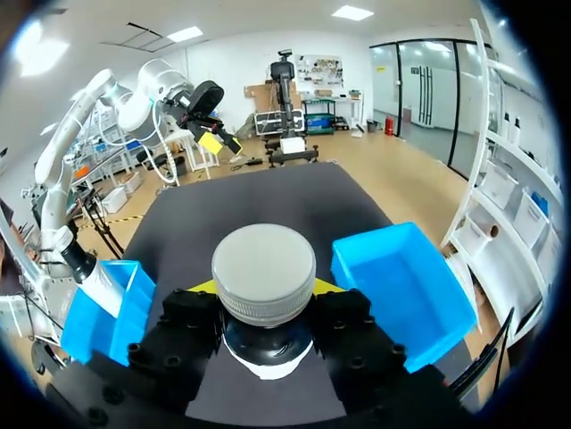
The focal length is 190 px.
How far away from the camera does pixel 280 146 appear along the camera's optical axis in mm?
2727

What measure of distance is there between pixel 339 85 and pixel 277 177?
4315 mm

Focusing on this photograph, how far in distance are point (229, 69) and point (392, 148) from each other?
355.5cm

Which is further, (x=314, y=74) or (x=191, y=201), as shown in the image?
(x=314, y=74)

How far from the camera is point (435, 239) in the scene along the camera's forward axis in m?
1.161

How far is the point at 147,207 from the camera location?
76.96 inches

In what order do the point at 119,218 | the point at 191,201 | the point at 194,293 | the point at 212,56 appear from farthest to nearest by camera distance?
the point at 212,56
the point at 119,218
the point at 191,201
the point at 194,293

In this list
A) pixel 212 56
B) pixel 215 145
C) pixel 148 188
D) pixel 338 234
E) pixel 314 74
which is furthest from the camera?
pixel 314 74

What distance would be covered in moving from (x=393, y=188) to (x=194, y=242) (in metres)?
2.119

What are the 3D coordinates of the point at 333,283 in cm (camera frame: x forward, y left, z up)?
(28.9, -9.7, -12.4)

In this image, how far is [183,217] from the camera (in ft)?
1.568

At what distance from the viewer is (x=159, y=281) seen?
0.311m

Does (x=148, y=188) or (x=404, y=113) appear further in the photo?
(x=404, y=113)

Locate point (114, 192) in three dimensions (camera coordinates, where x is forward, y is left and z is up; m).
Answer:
(2.028, 2.365, 0.246)

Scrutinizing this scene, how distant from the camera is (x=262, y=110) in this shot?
3.433 metres

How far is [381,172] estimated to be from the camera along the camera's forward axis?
2.126 meters

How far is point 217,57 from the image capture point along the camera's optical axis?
2862mm

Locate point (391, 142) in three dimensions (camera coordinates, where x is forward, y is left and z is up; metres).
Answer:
(3.029, -2.272, 1.308)

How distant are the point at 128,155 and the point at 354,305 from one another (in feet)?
15.088

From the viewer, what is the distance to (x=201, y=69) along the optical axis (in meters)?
2.949

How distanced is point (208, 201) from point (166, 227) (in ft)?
0.482

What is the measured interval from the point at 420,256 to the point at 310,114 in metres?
3.909

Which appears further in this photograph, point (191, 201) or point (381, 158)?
point (381, 158)
